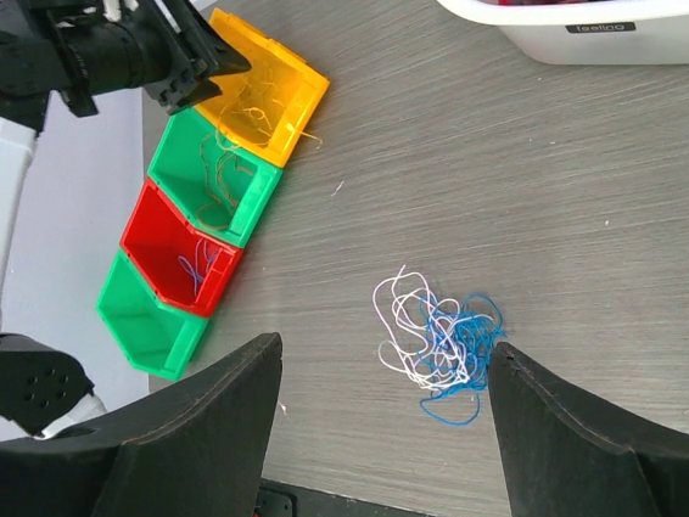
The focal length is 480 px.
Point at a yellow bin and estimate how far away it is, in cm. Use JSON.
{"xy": [265, 104], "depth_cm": 64.7}
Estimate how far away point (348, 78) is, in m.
0.574
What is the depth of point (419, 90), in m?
0.521
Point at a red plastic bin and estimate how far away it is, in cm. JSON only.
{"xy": [166, 248], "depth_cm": 73.3}
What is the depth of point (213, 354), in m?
0.712
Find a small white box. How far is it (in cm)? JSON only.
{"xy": [612, 31], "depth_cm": 33.0}
